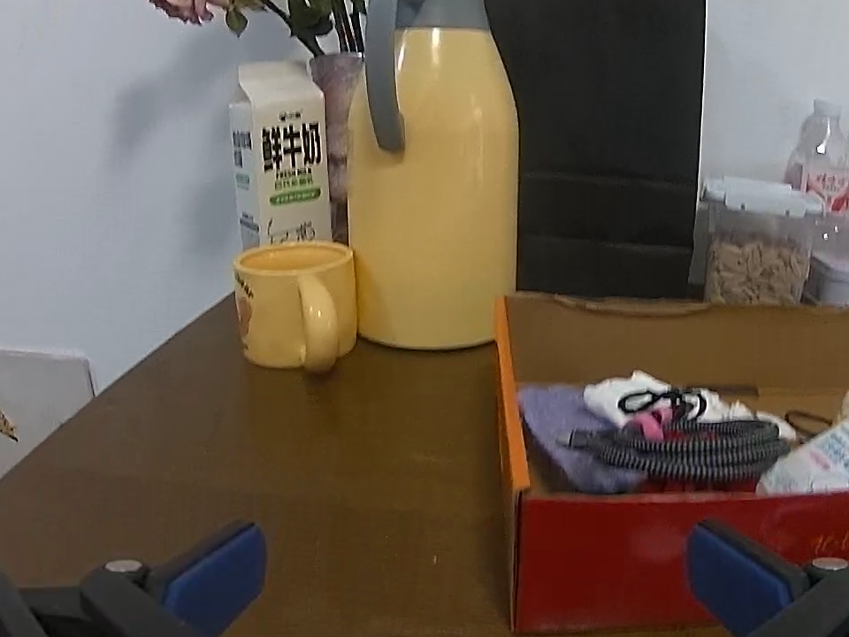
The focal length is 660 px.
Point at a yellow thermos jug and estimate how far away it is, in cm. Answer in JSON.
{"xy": [435, 109], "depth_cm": 45.8}
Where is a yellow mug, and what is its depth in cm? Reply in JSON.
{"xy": [297, 317], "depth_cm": 46.9}
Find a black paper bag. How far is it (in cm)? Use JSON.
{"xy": [602, 53], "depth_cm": 55.7}
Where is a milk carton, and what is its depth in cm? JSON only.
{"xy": [278, 117], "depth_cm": 54.6}
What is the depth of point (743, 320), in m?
0.44
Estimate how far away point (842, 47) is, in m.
0.60
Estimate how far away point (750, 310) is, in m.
0.43
